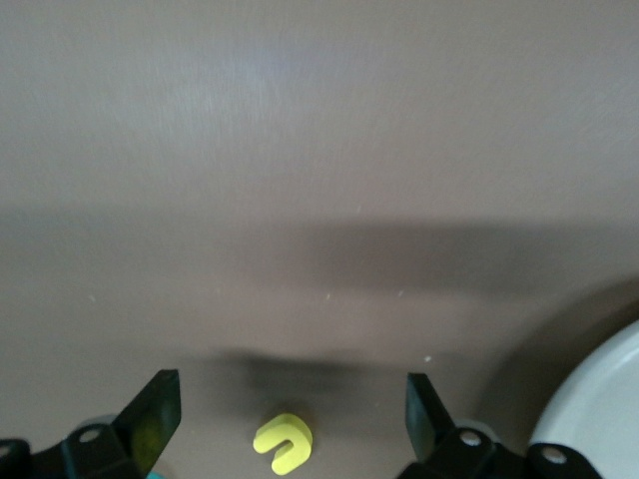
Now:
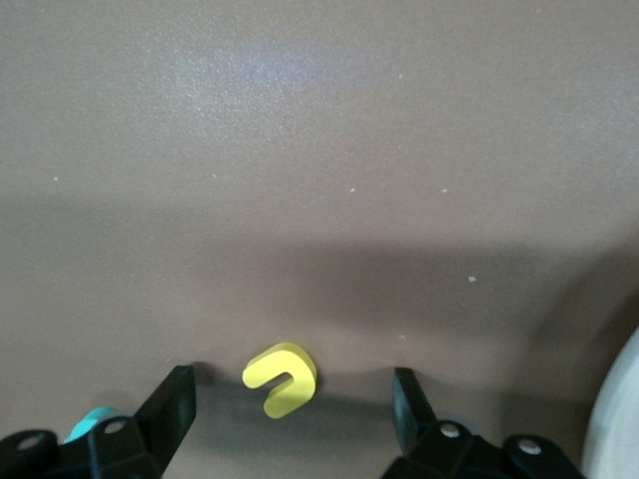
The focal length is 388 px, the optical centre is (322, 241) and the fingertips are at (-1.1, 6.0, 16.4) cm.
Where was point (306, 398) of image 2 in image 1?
[304, 458]
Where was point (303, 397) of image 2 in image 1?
[302, 457]
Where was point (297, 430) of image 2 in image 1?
out of view
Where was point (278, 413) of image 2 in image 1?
[283, 471]
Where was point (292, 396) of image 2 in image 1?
[293, 457]
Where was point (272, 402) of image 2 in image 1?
[277, 462]
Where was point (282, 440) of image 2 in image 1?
out of view
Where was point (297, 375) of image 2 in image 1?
[296, 442]
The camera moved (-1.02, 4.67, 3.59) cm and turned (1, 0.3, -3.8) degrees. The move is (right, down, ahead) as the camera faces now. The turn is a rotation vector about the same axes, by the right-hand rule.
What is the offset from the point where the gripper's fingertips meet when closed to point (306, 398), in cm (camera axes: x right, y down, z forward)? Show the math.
Match in image 1: (304, 458)
Lens distortion: small
With the camera's turn undone = (304, 458) rotated by (-1, -0.3, 3.8) degrees = (287, 465)
Shift in y = 465 - 398 = 67 px
Pixels from centre = 465 - 241 = 224 px
Depth = (focal length * move down - pixels from centre * move ahead) / shift = (388 * 4.67 - 224 * 3.59) / 67 = (1811.96 - 804.16) / 67 = 1007.8 / 67 = 15.0 cm
Right of the camera = (x - centre x) * depth / focal length = (306 - 322) * 15.0 / 388 = -0.6 cm
Down from the camera = (y - centre y) * depth / focal length = (398 - 241) * 15.0 / 388 = 6.1 cm
Offset = (right, down, depth) - fingertips = (-0.6, 6.1, 15.0) - (-1.1, 6.0, 16.4) = (0.5, 0.1, -1.4) cm
Between the fingers? yes
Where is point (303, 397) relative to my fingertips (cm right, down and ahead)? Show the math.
Match in image 1: (302, 457)
Lens distortion: small
With the camera's turn undone = (302, 457) rotated by (-1, -0.3, 3.8) degrees = (285, 464)
Shift in y = 464 - 397 = 67 px
Pixels from centre = 464 - 241 = 223 px
Depth = (focal length * move down - pixels from centre * move ahead) / shift = (388 * 4.67 - 223 * 3.59) / 67 = (1811.96 - 800.57) / 67 = 1011.39 / 67 = 15.1 cm
Right of the camera = (x - centre x) * depth / focal length = (303 - 322) * 15.1 / 388 = -0.7 cm
Down from the camera = (y - centre y) * depth / focal length = (397 - 241) * 15.1 / 388 = 6.1 cm
Offset = (right, down, depth) - fingertips = (-0.7, 6.1, 15.1) - (-1.1, 6.0, 16.4) = (0.4, 0.1, -1.3) cm
Between the fingers? yes
